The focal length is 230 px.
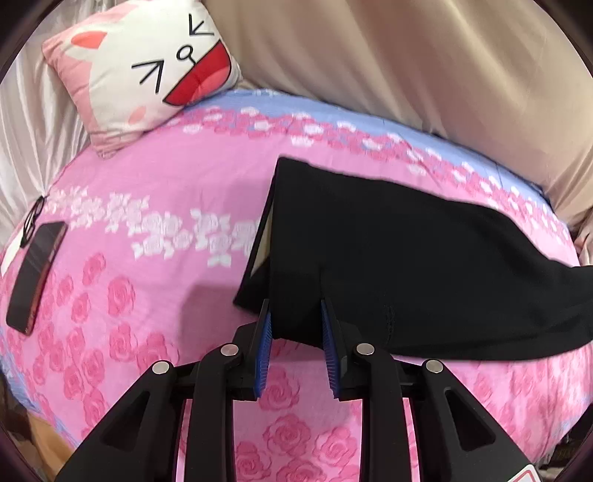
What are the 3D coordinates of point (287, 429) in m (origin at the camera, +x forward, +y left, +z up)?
(0.122, 0.007, -0.123)

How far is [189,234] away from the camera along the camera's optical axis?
0.682ft

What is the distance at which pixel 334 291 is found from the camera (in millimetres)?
152

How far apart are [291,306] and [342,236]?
0.249ft

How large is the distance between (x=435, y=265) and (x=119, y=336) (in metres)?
0.28

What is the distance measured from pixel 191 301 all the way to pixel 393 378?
0.524ft

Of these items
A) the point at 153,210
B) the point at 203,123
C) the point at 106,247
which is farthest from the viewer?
the point at 203,123

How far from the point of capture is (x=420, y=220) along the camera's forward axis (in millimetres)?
213

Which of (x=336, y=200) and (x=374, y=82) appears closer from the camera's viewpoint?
(x=336, y=200)

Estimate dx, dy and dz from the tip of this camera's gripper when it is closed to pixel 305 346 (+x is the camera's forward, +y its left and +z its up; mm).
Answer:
(32, -6, -38)

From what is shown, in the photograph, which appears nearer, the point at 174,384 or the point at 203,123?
the point at 174,384

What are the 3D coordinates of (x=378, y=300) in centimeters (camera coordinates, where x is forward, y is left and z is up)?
(15.5, -5.7, -3.6)

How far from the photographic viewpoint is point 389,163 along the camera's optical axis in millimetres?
335

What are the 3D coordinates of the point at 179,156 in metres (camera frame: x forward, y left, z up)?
(0.288, 0.176, 0.137)

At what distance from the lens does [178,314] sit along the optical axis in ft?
0.53

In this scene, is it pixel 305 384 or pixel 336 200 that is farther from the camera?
pixel 336 200

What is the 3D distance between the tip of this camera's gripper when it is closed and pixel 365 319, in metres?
0.05

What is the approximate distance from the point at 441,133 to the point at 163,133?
1.998ft

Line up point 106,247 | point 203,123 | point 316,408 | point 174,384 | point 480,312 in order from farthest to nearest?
1. point 203,123
2. point 106,247
3. point 480,312
4. point 316,408
5. point 174,384

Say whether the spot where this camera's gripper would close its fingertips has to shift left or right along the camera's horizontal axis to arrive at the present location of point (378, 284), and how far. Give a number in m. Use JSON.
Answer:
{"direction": "right", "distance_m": 0.060}

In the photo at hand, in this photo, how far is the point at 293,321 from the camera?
0.14m

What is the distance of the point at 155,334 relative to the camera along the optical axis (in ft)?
0.48

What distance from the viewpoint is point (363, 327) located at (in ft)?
0.47

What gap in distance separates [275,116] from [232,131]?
0.10 meters

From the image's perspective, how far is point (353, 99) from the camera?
42.9 centimetres

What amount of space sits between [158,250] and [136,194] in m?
0.11

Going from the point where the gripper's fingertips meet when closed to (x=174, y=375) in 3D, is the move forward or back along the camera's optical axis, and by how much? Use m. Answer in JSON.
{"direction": "back", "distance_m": 0.066}
